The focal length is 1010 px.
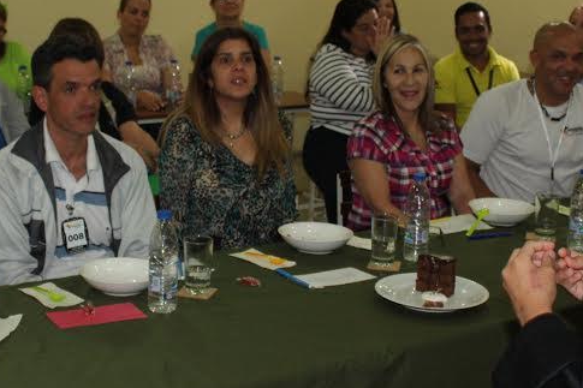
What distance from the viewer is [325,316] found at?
237cm

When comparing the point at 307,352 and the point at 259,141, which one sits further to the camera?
the point at 259,141

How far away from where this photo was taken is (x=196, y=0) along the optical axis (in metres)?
7.52

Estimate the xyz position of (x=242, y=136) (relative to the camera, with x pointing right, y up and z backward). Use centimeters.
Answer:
(-16, 19, -335)

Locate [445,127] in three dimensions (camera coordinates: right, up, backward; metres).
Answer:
(0.56, 0.24, -3.68)

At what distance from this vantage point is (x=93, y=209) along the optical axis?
2929 millimetres

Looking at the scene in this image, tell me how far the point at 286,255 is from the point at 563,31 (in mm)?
1555

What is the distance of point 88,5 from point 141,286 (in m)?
4.93

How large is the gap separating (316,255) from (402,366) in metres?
0.72

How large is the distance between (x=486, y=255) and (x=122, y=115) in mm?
2817

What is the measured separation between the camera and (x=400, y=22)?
8.13 metres

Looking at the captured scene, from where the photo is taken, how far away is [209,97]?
10.9 feet

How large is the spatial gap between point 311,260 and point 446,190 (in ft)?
3.24

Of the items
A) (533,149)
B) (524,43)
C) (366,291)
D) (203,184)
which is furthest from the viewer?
(524,43)

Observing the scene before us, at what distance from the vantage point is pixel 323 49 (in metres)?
5.14

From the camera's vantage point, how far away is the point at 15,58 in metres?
5.66

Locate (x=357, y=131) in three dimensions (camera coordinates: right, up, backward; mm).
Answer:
(235, 223, -3600)

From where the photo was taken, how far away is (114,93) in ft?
17.5

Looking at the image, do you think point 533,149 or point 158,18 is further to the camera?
point 158,18

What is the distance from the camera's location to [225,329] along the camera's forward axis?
226cm

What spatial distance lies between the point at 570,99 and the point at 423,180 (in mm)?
1157

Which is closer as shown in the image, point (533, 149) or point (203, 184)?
point (203, 184)

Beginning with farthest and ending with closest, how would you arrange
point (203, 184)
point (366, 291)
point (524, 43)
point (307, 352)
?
point (524, 43), point (203, 184), point (366, 291), point (307, 352)
